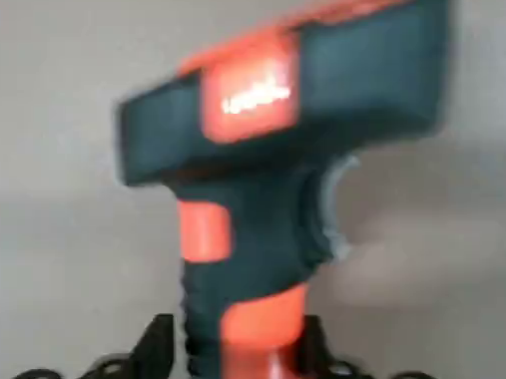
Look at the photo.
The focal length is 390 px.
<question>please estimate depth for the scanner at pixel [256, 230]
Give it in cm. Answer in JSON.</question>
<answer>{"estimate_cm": 12.9}</answer>
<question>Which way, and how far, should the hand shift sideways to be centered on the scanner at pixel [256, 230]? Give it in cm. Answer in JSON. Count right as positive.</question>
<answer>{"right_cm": 0.8}</answer>
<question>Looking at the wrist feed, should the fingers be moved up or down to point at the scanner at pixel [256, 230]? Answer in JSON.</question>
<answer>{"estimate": "up"}</answer>
